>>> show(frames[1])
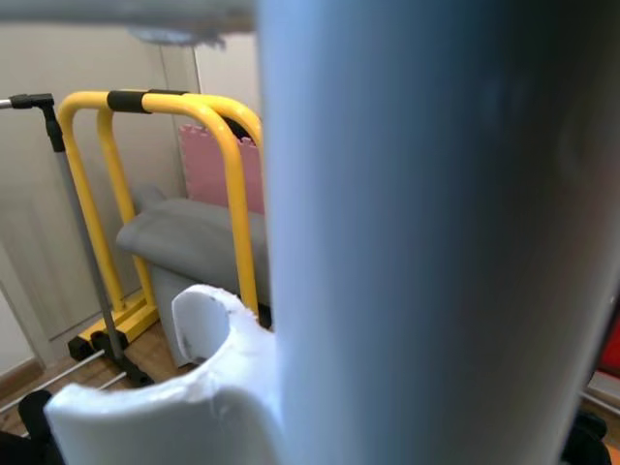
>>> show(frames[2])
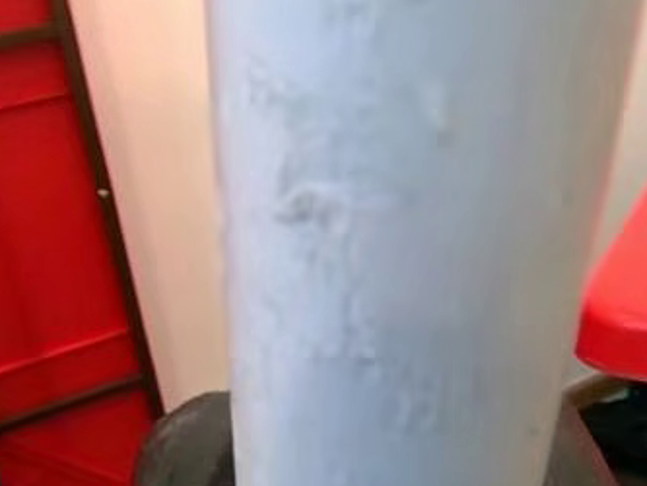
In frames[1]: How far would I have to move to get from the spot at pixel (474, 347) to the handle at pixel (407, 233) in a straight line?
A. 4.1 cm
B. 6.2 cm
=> A
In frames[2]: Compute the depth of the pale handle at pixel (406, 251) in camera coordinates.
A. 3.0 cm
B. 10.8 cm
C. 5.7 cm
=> C
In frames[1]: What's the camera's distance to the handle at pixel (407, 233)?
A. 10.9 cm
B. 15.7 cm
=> A
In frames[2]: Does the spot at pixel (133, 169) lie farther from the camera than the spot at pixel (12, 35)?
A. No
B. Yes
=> B
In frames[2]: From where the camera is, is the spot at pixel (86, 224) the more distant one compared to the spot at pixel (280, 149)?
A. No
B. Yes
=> B
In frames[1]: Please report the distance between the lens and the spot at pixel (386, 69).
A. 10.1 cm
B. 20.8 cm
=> A
